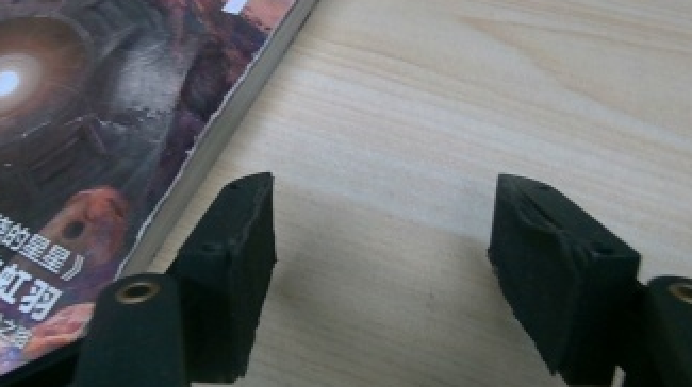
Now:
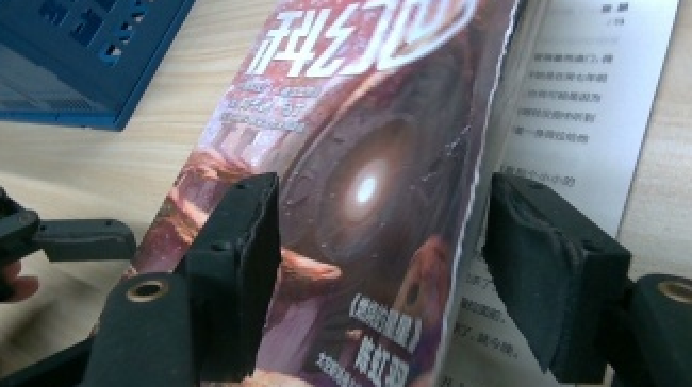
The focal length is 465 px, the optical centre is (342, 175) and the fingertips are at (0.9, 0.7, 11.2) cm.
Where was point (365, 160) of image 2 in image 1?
[8, 47]
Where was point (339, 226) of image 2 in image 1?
out of view
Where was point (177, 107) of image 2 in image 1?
out of view
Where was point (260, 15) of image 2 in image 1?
out of view
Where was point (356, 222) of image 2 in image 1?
out of view
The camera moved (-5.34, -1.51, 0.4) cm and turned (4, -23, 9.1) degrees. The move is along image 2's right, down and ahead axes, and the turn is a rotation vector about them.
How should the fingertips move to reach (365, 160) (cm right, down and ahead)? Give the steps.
Same point in image 1: (8, 47)
Lens distortion: small
Without the rotation = (8, 47) rotated by (-4, 23, -9.1) degrees = (229, 131)
Disparity in x = 229 - 365 = -136 px
Pixels from centre = 229 - 342 = -113 px
Depth = (focal length * move right - pixels from centre * move ahead) / disparity = (465 * (-5.34) - (-113) * 0.4) / (-136) = (-2483.1 - (-45.2)) / (-136) = -2437.9 / (-136) = 17.9 cm
Right of the camera = (x - centre x) * depth / focal length = (365 - 342) * 17.9 / 465 = 0.9 cm
Down from the camera = (y - centre y) * depth / focal length = (160 - 175) * 17.9 / 465 = -0.6 cm
From the fingertips = (right, down, depth) - fingertips = (0.9, -0.6, 17.9) - (0.9, 0.7, 11.2) = (0.0, -1.3, 6.7) cm
Between the fingers? no
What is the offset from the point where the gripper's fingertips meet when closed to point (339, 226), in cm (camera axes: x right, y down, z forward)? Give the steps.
Same point in image 1: out of view, so can't triangulate
Estimated depth ≈ 16.5 cm
Right of the camera = (x - centre x) * depth / focal length = (339 - 342) * 16.5 / 465 = -0.1 cm
Down from the camera = (y - centre y) * depth / focal length = (226 - 175) * 16.5 / 465 = 1.8 cm
From the fingertips = (right, down, depth) - fingertips = (-0.1, 1.8, 16.5) - (0.9, 0.7, 11.2) = (-1.0, 1.1, 5.3) cm
Between the fingers? no
